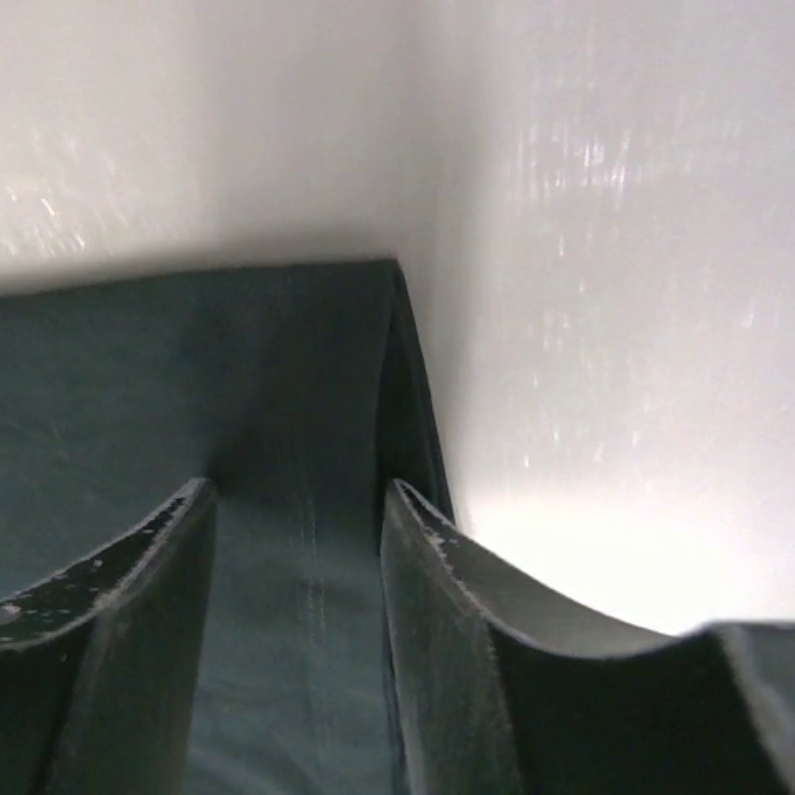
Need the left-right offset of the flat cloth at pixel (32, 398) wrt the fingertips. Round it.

left: 6cm

